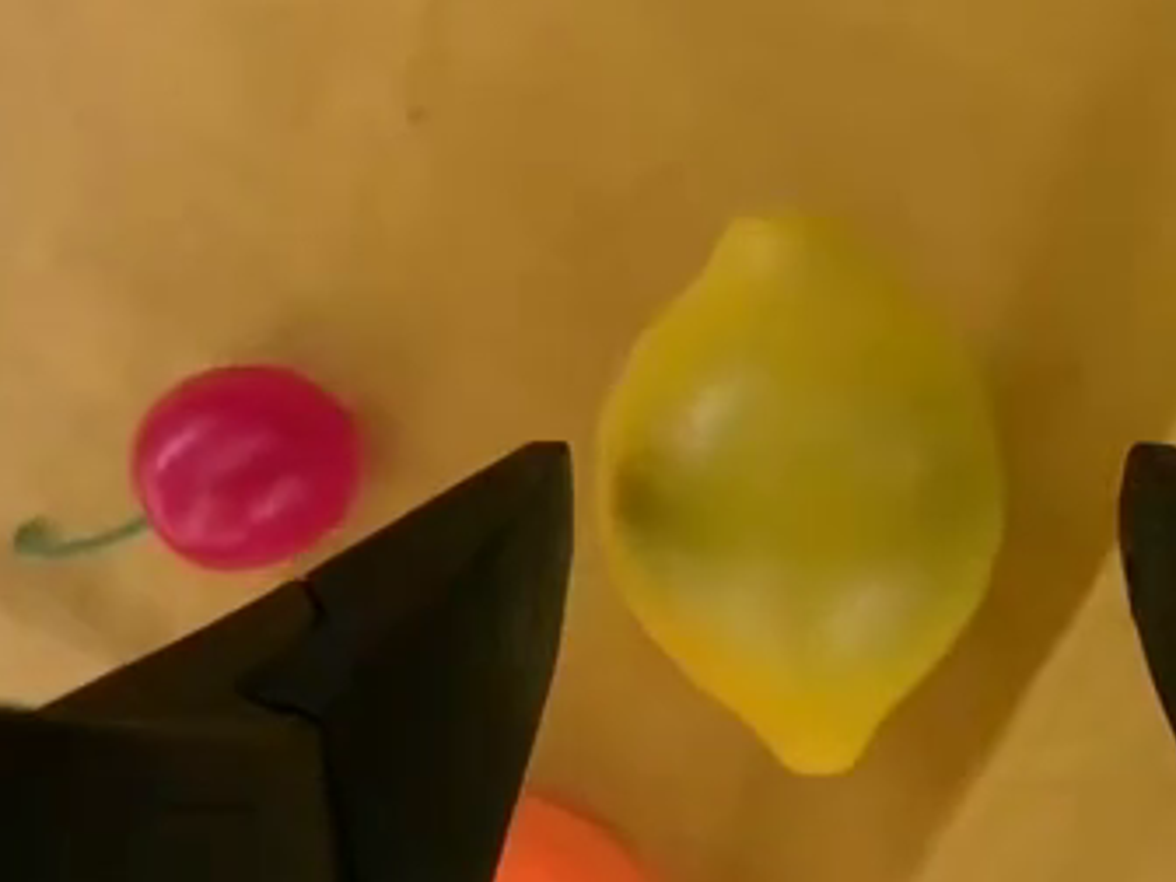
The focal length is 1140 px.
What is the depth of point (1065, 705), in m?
0.142
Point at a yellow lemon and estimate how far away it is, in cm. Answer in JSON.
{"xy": [796, 481], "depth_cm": 10.0}
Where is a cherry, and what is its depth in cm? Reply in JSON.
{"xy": [243, 463], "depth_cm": 13.2}
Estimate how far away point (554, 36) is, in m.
0.140
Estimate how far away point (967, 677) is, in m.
0.143
